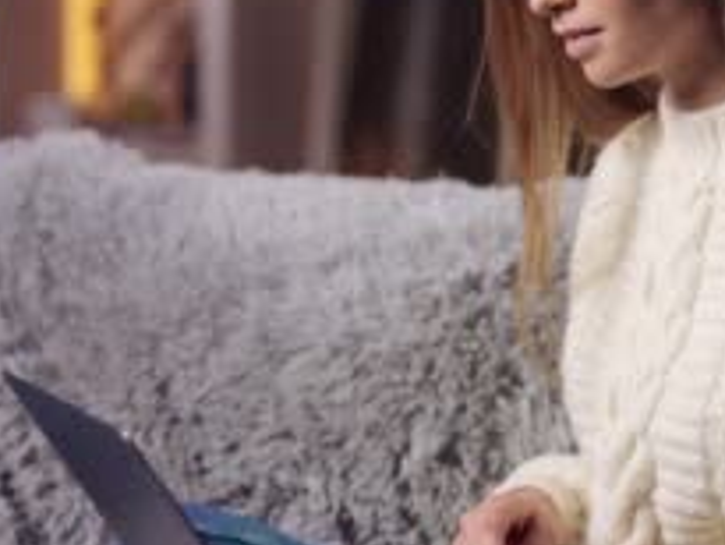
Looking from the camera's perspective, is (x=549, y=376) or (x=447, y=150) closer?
(x=549, y=376)

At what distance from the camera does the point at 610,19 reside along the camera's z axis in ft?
4.97

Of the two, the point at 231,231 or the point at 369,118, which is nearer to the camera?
the point at 231,231

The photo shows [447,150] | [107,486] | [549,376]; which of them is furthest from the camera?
[447,150]

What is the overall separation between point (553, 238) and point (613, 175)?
0.19 metres

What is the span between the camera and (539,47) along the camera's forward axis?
172cm

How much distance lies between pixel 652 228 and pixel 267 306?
18.3 inches

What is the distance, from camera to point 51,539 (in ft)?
6.52

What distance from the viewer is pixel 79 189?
212 cm

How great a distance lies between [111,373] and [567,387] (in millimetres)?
443

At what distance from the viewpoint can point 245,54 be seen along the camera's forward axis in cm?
416

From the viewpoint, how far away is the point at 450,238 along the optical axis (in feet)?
6.58

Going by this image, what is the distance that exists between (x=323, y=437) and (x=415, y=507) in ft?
0.30

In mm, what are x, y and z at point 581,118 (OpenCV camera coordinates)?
(150, -105, 1761)

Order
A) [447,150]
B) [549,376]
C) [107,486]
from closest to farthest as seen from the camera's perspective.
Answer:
[107,486] < [549,376] < [447,150]

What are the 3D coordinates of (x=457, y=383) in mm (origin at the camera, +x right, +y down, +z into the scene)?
(72, 84, 1955)

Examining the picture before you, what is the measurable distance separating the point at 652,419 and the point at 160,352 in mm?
582

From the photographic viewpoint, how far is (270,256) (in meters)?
2.05

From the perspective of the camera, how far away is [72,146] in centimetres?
218

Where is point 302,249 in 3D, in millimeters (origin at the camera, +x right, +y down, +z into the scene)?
(-48, -18, 2043)

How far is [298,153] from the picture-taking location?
433 centimetres

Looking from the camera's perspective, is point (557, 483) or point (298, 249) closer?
point (557, 483)

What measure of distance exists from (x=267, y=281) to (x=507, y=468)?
25cm
